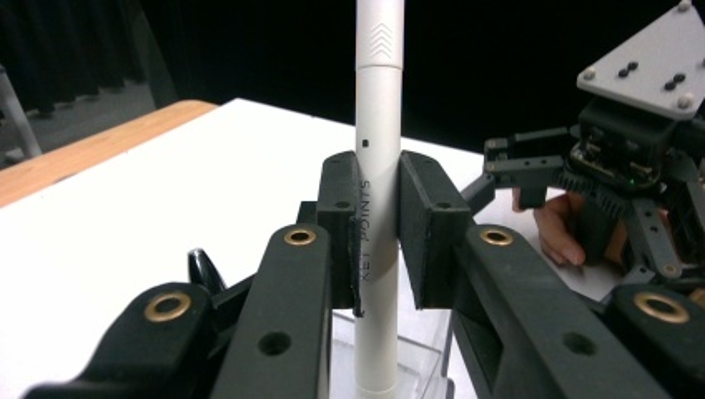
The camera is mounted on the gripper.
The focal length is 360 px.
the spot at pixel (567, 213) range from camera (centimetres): 28
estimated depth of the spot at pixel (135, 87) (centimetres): 228
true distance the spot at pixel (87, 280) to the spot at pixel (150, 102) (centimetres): 217
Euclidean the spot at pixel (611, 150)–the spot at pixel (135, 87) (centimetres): 266
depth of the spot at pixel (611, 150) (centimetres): 21
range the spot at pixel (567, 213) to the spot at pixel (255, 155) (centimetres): 31
